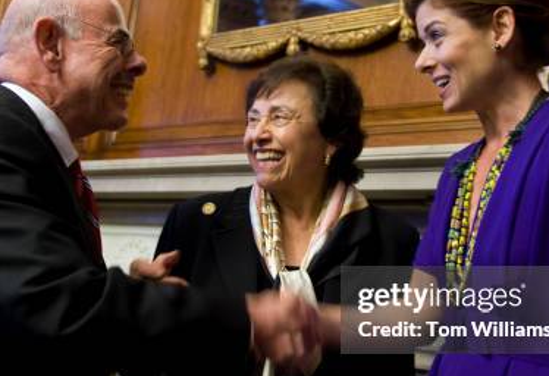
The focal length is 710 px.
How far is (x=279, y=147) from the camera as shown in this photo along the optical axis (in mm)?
1702

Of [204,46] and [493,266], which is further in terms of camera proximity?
[204,46]

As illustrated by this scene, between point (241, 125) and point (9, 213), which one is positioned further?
point (241, 125)

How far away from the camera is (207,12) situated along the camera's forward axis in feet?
9.26

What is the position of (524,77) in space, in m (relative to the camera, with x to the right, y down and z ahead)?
(0.44, -0.19, 1.26)

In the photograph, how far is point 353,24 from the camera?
242 centimetres

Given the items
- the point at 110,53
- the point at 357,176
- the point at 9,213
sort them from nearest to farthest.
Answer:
the point at 9,213, the point at 110,53, the point at 357,176

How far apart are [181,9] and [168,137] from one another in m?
0.56

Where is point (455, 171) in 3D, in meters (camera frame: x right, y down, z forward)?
(0.33, -0.03, 1.30)

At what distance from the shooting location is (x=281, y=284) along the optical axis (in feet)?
5.03

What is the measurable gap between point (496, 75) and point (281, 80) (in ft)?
2.14

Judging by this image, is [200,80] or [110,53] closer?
[110,53]

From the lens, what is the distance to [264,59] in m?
2.63

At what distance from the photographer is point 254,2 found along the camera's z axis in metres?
2.74

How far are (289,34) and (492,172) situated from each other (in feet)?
4.92

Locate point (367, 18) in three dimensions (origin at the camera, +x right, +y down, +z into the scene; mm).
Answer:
(311, -566, 2394)

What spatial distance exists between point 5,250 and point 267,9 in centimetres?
190

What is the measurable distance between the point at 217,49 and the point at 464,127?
107 cm

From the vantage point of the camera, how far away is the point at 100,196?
2.77m

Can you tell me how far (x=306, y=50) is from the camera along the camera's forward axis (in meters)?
2.54

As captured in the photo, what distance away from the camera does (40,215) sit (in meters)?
1.03

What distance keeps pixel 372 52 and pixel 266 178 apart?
90 cm

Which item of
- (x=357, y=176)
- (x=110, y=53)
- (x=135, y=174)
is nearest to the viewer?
(x=110, y=53)
